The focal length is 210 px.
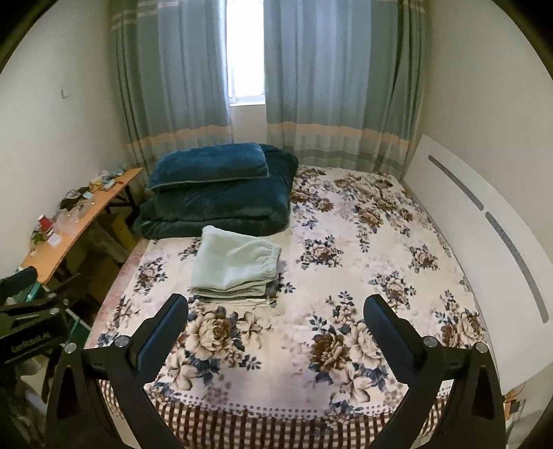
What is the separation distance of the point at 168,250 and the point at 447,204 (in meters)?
1.815

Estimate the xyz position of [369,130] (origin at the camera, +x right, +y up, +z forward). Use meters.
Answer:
(0.837, 0.907, 1.598)

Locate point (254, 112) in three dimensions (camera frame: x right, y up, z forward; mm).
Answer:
(-198, 1079, 1685)

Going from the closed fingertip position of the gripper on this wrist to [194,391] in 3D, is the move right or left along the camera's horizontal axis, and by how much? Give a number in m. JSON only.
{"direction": "left", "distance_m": 0.287}

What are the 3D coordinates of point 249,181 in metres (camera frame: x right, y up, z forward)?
(-0.150, 0.283, 1.157)

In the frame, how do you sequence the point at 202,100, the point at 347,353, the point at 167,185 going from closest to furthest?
the point at 347,353, the point at 167,185, the point at 202,100

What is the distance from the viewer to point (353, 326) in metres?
0.739

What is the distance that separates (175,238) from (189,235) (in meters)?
0.098

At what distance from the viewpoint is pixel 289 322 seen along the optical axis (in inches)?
30.20

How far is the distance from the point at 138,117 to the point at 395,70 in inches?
92.56

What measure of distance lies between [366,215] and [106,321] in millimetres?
1592

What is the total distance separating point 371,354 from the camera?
2.109 ft

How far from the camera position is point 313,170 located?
1.643m

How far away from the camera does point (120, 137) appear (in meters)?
1.539

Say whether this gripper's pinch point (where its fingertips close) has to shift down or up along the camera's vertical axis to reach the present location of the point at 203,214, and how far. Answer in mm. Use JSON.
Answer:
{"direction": "up", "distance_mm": 128}

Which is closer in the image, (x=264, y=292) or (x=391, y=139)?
(x=264, y=292)

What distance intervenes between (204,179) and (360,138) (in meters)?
1.381

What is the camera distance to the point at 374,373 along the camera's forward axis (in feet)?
1.920

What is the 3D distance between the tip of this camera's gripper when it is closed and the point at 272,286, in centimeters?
73.0

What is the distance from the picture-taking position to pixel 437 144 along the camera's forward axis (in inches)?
48.10

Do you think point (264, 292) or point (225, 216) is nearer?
point (264, 292)

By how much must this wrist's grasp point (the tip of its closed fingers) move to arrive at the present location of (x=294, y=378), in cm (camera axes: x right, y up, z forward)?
(6.4, -46.7, 47.3)

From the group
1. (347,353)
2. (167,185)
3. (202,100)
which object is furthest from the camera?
(202,100)

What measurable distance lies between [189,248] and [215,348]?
561mm

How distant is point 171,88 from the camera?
1.350 meters

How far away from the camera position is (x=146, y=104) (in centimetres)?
139.7

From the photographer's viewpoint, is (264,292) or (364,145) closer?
(264,292)
